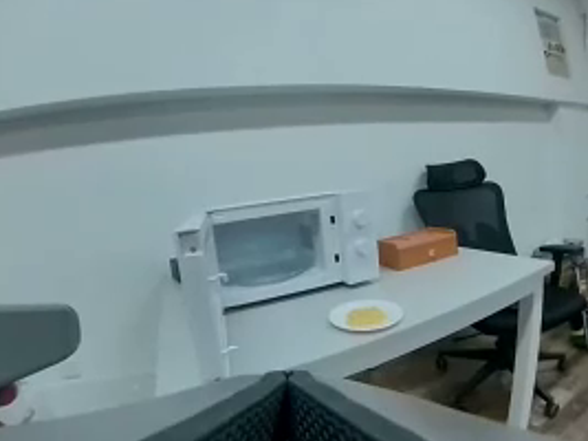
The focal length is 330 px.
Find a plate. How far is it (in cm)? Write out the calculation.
Position in the image: (366, 316)
Opposite edges: (329, 316), (401, 316)
Span in the image = 401 - 329 = 72 px
Real span ≈ 15.1 cm
Distance from the camera = focal length * real span / span in the image = 330 * 15.1 / 72 = 69.2 cm
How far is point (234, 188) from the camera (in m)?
1.485
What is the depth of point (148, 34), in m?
1.216
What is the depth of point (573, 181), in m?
2.356
